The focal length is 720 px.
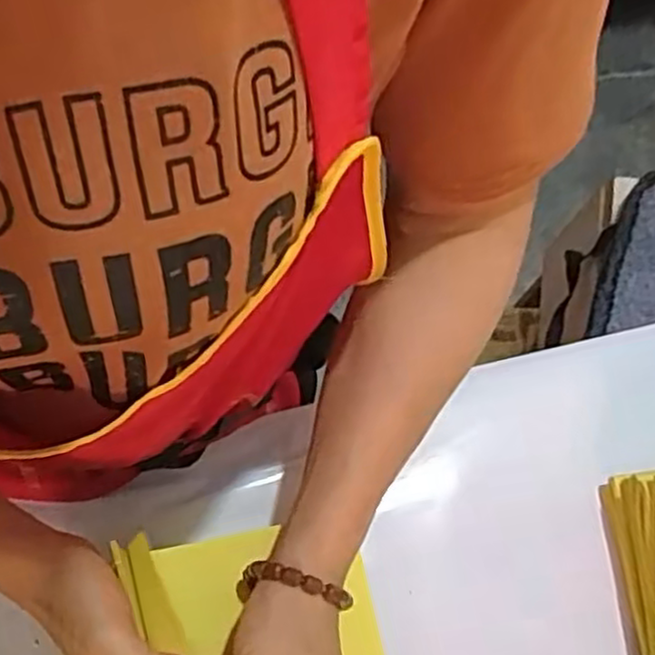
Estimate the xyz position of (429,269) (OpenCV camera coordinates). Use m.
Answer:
(0.042, -0.021, 0.348)

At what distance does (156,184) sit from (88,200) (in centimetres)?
1.8

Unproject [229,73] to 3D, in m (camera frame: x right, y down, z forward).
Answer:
(-0.025, -0.057, 0.184)

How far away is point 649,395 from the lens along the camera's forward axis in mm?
513

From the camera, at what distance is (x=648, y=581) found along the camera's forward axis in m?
0.441

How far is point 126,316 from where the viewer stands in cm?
20.2

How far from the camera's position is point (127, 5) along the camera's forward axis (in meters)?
0.168

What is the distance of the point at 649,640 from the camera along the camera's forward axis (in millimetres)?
436

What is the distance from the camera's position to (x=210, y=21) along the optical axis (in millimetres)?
176

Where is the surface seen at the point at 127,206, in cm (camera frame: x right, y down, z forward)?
(-5.2, -2.9, 18.7)

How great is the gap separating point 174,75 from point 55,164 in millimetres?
36

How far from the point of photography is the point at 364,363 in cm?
34.7

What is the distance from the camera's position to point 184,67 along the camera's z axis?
17.7cm

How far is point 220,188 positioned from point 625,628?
405 mm

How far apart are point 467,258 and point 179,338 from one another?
0.174 meters

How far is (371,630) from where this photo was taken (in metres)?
0.356
